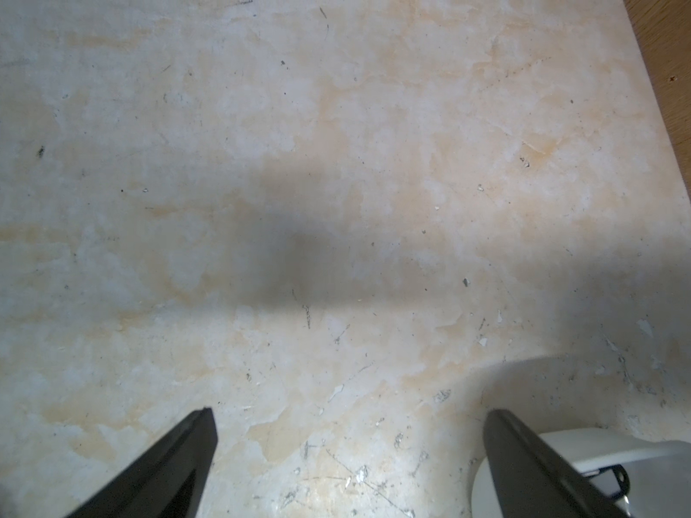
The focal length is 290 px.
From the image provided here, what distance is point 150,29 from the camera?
0.236 metres

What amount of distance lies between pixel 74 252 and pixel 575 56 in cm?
46.8

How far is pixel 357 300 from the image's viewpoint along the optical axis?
0.219 metres

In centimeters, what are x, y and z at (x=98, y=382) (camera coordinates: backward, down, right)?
(-19.1, 7.4, -15.6)

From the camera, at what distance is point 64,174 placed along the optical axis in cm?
21.0

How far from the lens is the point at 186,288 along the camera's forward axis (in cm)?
20.7

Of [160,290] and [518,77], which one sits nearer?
[160,290]

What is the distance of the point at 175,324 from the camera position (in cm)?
20.2

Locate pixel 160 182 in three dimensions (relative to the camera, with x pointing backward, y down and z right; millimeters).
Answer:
(-217, -52, -134)

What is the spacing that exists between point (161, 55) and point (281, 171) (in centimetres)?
12.6

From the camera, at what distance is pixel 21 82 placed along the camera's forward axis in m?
0.218

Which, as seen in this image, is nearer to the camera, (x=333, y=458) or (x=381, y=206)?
(x=333, y=458)

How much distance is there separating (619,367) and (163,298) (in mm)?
367

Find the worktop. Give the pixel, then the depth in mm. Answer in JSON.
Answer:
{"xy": [267, 134], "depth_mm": 233}

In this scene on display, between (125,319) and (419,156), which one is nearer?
(125,319)

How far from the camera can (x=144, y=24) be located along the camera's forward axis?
23.6 cm

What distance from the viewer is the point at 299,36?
0.252m

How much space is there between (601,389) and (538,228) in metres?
0.135
